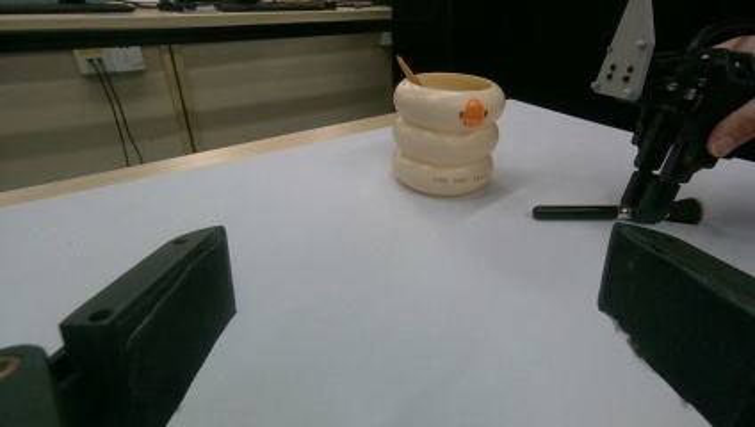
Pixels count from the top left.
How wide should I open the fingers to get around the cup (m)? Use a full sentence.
Measured across, the cup comes to 0.096 meters.

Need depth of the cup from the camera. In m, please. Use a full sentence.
Looking through the camera, the cup is about 0.340 meters away.

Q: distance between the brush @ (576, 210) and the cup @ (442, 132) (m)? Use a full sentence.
The brush and the cup sit about 0.138 meters from each other.

